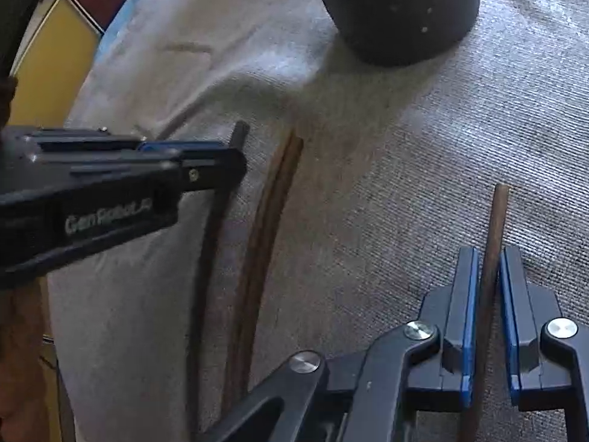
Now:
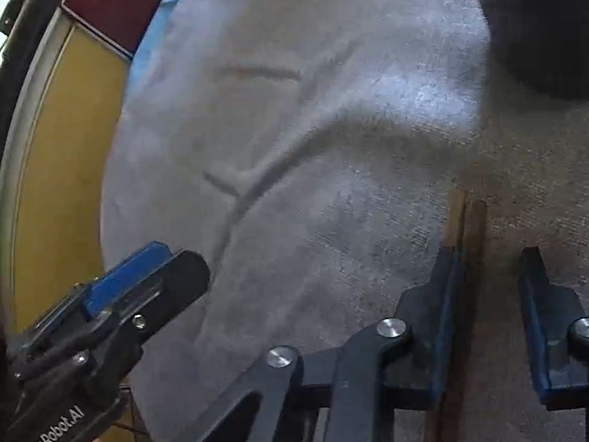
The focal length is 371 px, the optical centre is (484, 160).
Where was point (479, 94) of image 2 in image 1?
[321, 62]
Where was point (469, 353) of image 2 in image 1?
[267, 262]
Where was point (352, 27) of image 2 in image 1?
[258, 15]
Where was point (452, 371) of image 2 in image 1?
[253, 277]
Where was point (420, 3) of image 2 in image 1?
out of view
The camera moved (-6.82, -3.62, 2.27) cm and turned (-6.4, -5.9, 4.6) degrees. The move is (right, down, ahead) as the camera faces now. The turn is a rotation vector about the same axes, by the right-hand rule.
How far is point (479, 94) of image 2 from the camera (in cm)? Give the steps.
Match in image 1: (321, 62)
Lens distortion: too large to triangulate
Depth by eye ≈ 15.2 cm
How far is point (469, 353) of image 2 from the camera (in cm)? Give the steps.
Match in image 1: (267, 262)
Lens distortion: too large to triangulate
Depth by eye ≈ 12.2 cm
